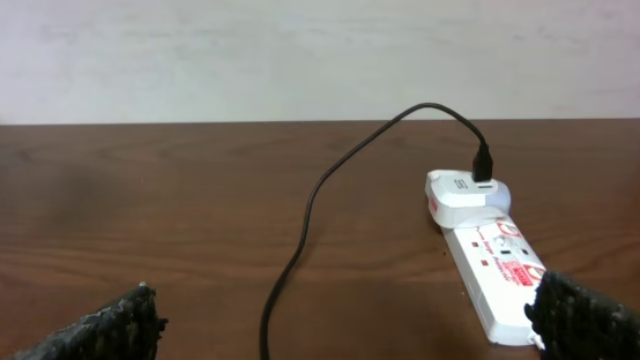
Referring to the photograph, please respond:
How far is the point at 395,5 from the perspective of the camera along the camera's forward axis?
0.527 meters

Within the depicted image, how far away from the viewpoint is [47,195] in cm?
44.8

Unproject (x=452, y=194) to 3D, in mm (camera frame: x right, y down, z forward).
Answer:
(117, 13, 326)

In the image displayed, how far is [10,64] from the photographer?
57.9cm

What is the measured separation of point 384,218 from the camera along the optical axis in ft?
1.278

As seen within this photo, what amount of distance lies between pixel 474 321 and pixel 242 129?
43.8 cm

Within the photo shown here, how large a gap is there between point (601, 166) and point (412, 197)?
263mm

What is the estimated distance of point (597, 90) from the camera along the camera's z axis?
58.3 cm

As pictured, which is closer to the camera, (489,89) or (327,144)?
(327,144)

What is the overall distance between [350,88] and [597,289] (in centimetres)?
41.7

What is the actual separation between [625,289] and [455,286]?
0.462 ft

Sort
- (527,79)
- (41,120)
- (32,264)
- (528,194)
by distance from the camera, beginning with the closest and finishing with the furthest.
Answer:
(32,264)
(528,194)
(527,79)
(41,120)

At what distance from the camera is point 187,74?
583 mm

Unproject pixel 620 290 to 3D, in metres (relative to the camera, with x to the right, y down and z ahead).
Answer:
(0.250, 0.091, 0.298)

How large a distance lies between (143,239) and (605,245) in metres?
0.447

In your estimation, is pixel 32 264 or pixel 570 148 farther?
pixel 570 148

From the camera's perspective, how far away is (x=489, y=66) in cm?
56.9

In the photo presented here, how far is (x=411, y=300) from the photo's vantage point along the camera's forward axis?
0.299 meters

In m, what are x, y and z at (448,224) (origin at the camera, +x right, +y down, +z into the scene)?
(0.117, 0.040, 0.334)

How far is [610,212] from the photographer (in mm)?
384

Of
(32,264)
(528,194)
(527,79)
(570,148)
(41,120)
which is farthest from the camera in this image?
(41,120)

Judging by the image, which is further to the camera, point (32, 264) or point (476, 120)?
point (476, 120)

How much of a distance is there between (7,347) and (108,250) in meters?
0.103
